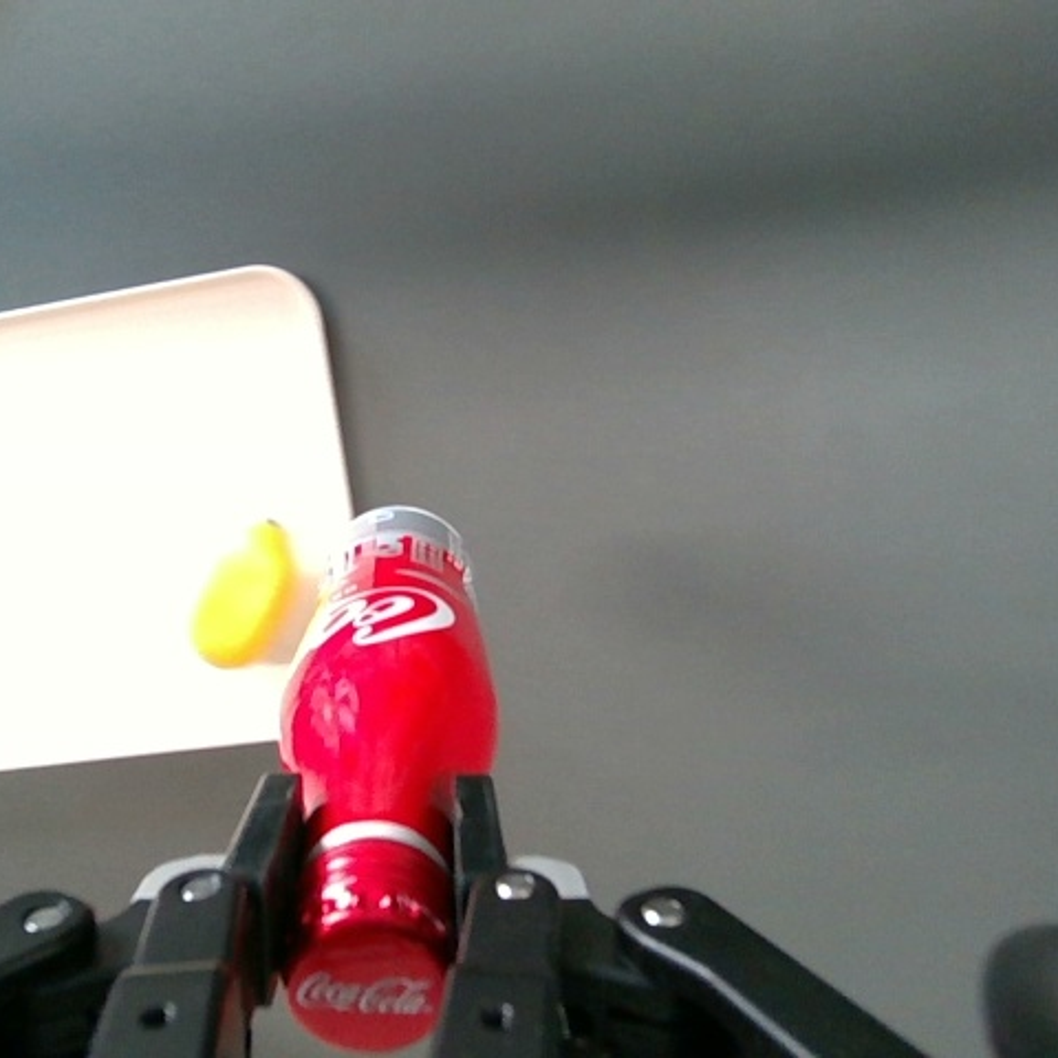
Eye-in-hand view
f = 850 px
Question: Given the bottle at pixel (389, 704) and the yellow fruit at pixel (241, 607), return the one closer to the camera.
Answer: bottle

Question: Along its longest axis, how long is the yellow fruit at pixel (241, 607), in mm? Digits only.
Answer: 82

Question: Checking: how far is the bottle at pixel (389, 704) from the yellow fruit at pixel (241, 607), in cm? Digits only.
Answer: 31.3

